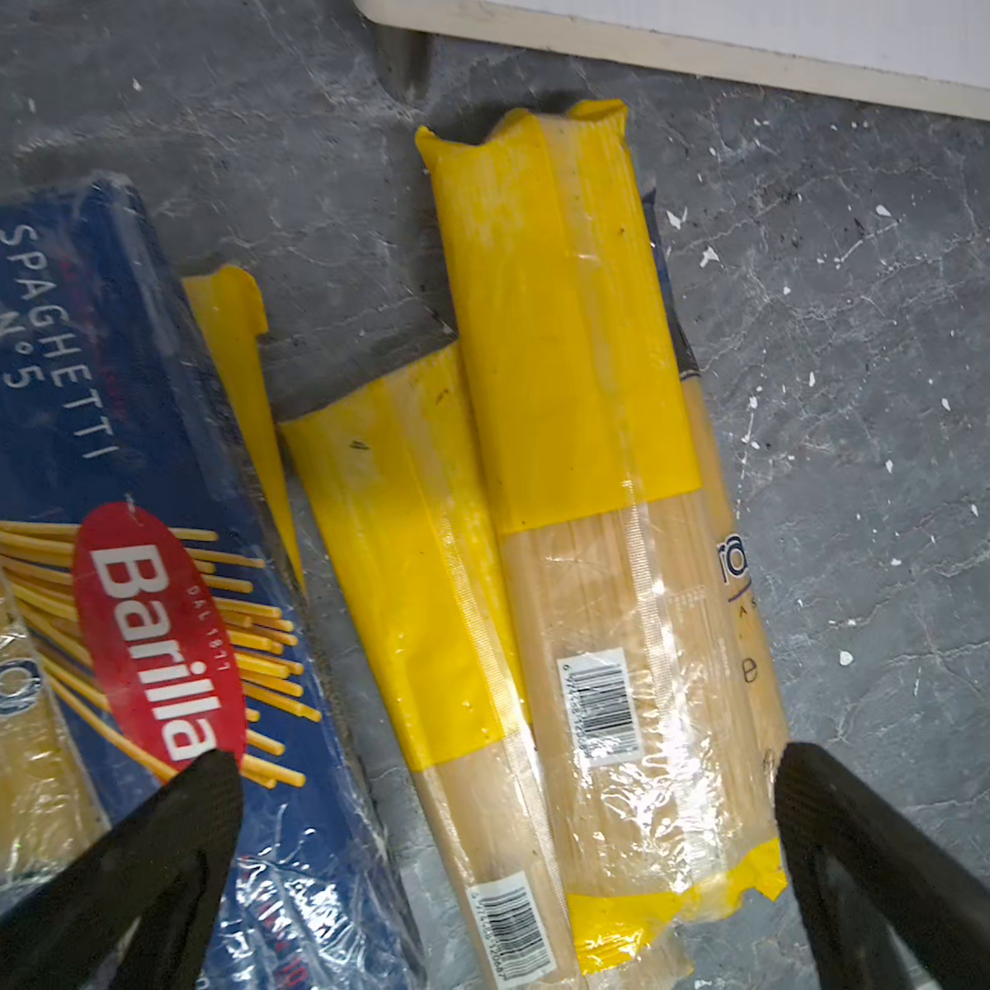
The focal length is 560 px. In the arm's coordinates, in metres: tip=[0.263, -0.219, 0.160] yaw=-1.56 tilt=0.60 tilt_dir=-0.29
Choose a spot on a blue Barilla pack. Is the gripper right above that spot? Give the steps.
Blue Barilla pack: pixel (36, 297)
Where the gripper would land: (441, 646)
Gap right in the image ≈ -0.122 m
Gap up in the image ≈ 0.104 m
Image right, in the arm's axes = (cos(yaw), sin(yaw)) = (cos(-1.56), sin(-1.56)) = (0.011, -1.000)
Image up, in the arm's axes = (-sin(yaw), cos(yaw)) = (1.000, 0.011)
Move = gap right × image right + gap up × image up = -0.122 × (0.011, -1.000) + 0.104 × (1.000, 0.011) = (0.103, 0.123) m
Target = tip + move = (0.263, -0.219) + (0.103, 0.123) = (0.366, -0.096) m
Distance to move = √(0.103² + 0.123²) = 0.160 m
Lined up (within 0.02 m)? 0.160 ≥ 0.02, so no
